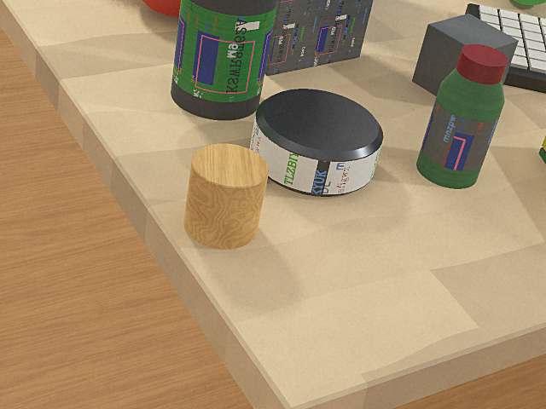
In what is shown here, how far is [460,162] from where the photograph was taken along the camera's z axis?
615 mm

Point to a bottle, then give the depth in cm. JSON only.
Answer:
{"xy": [463, 118], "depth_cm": 59.7}

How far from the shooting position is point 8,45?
80.98 inches

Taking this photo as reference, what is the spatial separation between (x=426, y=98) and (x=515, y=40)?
8.1 cm

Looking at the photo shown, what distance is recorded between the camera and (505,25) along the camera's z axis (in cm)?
82.8

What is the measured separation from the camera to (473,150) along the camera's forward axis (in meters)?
0.61

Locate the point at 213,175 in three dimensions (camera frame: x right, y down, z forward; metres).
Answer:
(-0.033, -0.016, 0.515)

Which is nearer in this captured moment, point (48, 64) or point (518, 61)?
point (48, 64)

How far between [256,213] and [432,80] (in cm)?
26.0

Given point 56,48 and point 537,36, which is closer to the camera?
point 56,48

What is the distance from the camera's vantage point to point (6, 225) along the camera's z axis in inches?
61.55

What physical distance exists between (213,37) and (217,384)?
2.724 ft

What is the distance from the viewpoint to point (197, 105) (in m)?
0.65

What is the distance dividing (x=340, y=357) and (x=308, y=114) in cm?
18.7

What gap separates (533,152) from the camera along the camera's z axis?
2.252 feet

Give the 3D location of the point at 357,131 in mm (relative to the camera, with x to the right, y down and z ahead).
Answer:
(55, -47, 599)

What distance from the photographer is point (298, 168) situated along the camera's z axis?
579 millimetres

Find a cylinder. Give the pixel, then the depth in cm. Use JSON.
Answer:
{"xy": [225, 195], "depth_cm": 51.3}
